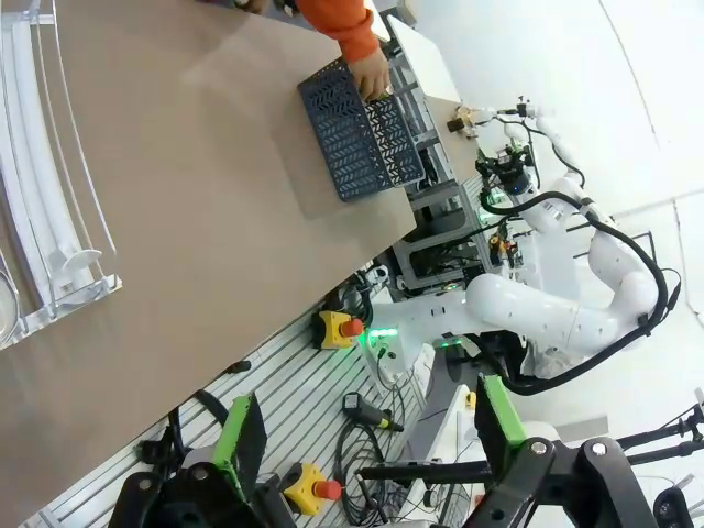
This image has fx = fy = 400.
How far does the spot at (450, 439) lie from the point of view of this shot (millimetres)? Estimated at 1108 millimetres.
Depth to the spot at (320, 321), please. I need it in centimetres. About 88.1 centimetres.
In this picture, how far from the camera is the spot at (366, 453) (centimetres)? About 93.0 centimetres from the camera.
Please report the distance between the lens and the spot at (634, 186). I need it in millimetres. Estimated at 3289 millimetres.
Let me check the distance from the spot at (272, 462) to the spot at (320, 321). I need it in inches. Somewhere around 12.9 inches.
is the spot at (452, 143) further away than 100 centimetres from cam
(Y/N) Y
